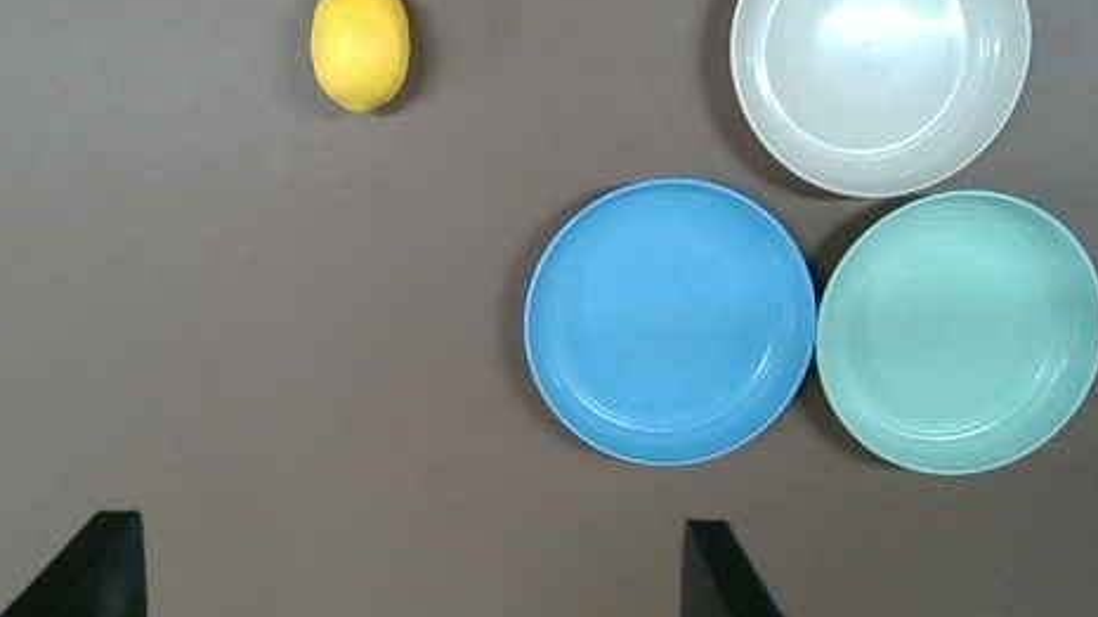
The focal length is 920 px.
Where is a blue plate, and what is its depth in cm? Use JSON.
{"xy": [671, 301], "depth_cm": 63.3}
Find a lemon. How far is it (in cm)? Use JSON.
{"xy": [357, 43], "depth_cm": 56.6}
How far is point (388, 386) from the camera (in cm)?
64.9
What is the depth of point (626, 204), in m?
0.621
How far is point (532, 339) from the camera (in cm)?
62.5
